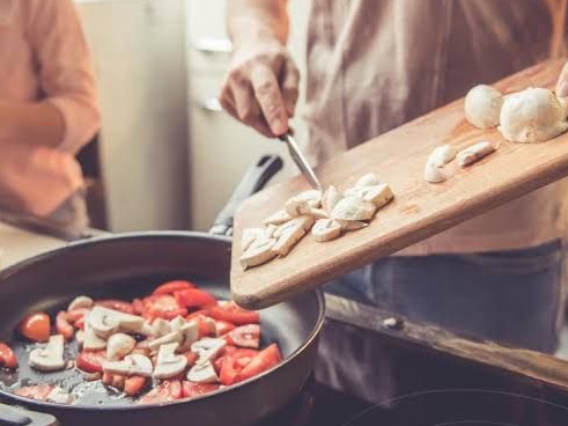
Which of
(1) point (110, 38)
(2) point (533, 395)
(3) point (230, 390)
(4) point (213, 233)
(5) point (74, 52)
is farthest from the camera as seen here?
(1) point (110, 38)

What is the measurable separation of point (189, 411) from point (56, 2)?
107 centimetres

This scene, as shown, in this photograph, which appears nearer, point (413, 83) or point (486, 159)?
point (486, 159)

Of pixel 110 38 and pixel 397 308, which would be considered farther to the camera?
pixel 110 38

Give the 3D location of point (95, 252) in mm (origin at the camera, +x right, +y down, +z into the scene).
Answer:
(-267, 56, 1033)

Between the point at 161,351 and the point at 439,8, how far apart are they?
0.63 meters

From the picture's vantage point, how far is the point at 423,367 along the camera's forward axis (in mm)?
850

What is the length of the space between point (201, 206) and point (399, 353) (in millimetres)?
2242

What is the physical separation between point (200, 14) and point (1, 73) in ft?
4.41

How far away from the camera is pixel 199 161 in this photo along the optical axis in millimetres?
2946

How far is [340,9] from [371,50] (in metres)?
0.09

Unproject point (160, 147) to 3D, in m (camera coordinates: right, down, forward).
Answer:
(-0.50, -0.27, 2.98)

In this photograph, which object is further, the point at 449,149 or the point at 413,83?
the point at 413,83

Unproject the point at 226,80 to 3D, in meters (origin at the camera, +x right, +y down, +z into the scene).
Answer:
(-0.08, -0.19, 1.04)

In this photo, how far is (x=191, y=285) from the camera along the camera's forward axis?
40.2 inches

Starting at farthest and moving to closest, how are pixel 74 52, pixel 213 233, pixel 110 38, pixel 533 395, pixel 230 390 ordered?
pixel 110 38 → pixel 74 52 → pixel 213 233 → pixel 533 395 → pixel 230 390

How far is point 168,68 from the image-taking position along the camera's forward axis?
2923mm

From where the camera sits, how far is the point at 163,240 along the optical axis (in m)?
1.05

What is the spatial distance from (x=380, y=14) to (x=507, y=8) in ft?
0.60

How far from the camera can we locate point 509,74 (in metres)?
1.11

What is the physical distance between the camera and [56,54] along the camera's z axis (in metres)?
1.47

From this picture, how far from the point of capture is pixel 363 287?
119cm

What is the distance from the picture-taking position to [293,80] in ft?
3.31
